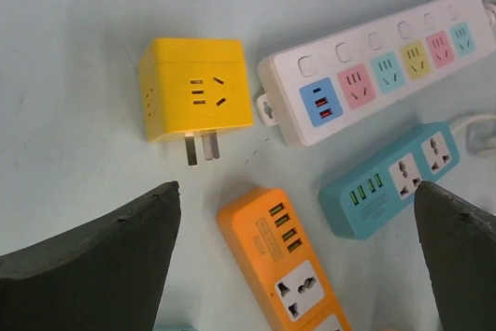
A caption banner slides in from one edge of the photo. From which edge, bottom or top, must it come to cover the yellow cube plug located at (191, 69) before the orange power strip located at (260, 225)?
top
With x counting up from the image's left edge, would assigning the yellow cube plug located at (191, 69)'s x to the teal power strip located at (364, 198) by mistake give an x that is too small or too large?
too small
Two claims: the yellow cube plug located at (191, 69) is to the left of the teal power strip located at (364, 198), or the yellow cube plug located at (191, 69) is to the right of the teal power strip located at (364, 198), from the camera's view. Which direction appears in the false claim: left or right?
right
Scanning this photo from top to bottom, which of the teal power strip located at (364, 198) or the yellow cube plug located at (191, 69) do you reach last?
the teal power strip
